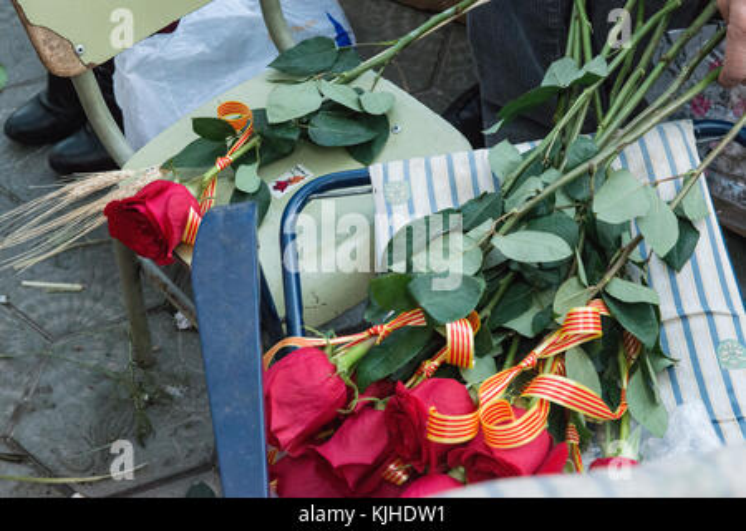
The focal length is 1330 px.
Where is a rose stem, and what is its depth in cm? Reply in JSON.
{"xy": [610, 150], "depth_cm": 102.3}
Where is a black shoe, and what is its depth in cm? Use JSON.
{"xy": [80, 155], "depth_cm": 192.7}
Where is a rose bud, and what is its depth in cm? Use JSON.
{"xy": [508, 458], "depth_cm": 85.0}
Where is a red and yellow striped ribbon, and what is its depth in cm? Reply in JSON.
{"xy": [350, 339], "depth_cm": 96.2}
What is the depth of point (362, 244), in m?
1.229
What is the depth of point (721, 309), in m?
1.078
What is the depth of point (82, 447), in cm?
161.8
